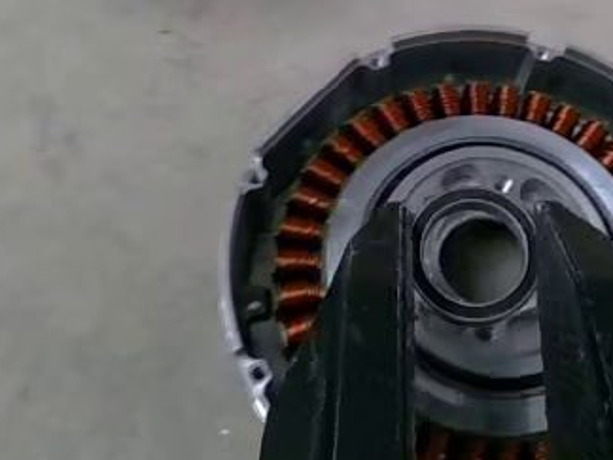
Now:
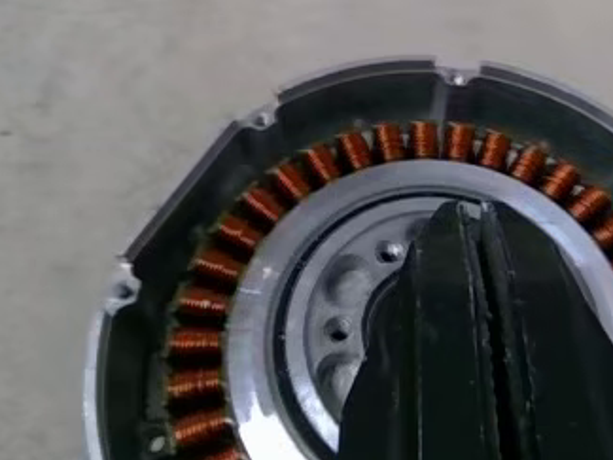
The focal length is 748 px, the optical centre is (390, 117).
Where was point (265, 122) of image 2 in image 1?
[379, 63]
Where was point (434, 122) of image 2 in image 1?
[517, 87]
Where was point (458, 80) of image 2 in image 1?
[544, 56]
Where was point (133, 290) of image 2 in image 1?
[260, 179]
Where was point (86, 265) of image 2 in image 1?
[217, 152]
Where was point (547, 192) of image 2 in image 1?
[603, 161]
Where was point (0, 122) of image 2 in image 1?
[160, 23]
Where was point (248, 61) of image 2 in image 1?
[369, 9]
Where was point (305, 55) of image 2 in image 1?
[418, 13]
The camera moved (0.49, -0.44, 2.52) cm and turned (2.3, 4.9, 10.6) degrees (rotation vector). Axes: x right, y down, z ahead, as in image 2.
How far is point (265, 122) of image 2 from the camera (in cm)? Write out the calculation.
Same point in image 1: (379, 63)
Lens distortion: small
With the camera's turn undone = (379, 63) rotated by (-2.3, -4.9, -10.6) degrees = (308, 102)
Shift in x = 308 - 265 = 43 px
Pixels from centre = 308 - 390 = -82 px
Depth = (focal length × move right - pixels from centre × move ahead) / shift = (748 × 0.49 - (-82) × 2.52) / 43 = (366.52 - (-206.64)) / 43 = 573.16 / 43 = 13.3 cm
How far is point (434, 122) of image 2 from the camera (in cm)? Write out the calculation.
Same point in image 1: (517, 87)
Lens distortion: small
With the camera's turn undone = (517, 87) rotated by (-2.3, -4.9, -10.6) degrees = (447, 100)
Shift in y = 100 - 122 = -22 px
Pixels from centre = 100 - 117 = -17 px
Depth = (focal length × move down - pixels from centre × move ahead) / shift = (748 × (-0.44) - (-17) × 2.52) / (-22) = (-329.12 - (-42.84)) / (-22) = -286.28 / (-22) = 13.0 cm
